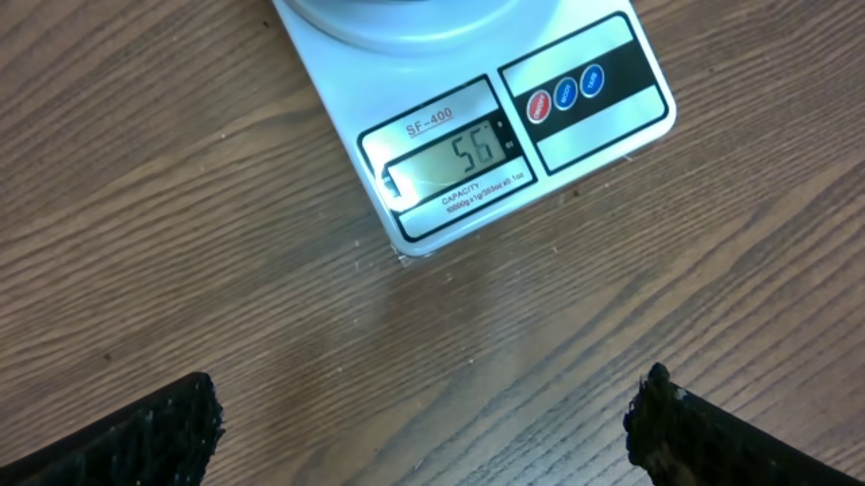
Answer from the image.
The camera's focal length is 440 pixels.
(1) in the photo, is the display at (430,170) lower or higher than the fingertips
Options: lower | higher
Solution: higher
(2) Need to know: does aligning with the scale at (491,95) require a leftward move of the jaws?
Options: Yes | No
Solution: No
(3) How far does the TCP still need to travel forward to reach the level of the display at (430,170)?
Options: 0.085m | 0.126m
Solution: 0.126m
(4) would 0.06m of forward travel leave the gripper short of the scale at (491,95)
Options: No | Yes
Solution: Yes
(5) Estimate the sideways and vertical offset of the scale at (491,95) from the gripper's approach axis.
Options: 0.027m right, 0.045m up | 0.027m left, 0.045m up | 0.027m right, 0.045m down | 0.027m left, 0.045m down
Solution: 0.027m right, 0.045m up
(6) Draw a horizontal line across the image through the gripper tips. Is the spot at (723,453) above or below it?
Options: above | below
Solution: below
